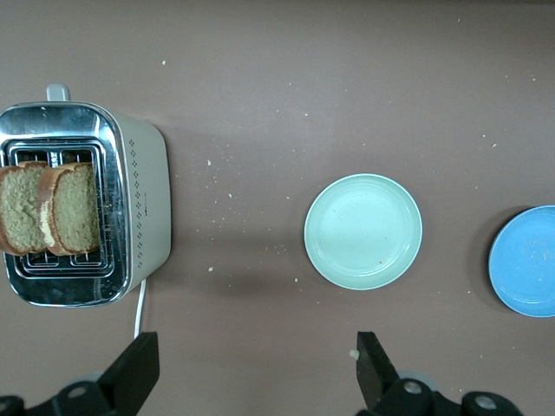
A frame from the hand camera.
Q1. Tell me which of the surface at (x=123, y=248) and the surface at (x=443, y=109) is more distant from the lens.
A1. the surface at (x=443, y=109)

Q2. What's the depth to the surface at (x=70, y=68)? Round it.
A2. 54 cm

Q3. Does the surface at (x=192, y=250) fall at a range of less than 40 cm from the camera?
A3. no

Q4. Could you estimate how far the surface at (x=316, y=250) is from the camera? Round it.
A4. 57 cm

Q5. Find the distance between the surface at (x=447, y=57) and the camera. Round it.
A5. 54 cm

